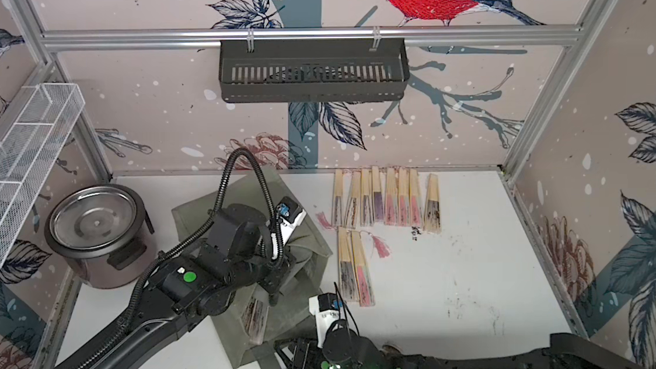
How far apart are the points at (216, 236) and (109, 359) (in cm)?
18.9
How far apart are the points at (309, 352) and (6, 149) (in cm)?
66.8
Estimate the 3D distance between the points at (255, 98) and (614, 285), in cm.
84.2
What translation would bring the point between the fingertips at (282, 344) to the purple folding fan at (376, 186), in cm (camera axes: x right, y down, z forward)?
26.2, -31.6, 38.8
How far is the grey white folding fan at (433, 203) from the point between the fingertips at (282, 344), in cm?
59.8
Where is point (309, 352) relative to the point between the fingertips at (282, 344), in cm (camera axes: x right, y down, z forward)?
4.6, -1.7, -9.8
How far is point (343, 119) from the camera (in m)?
1.16
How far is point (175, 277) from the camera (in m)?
0.53
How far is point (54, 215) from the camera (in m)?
0.91
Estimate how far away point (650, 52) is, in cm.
76.0
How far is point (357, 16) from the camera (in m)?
0.95
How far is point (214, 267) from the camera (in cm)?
56.1
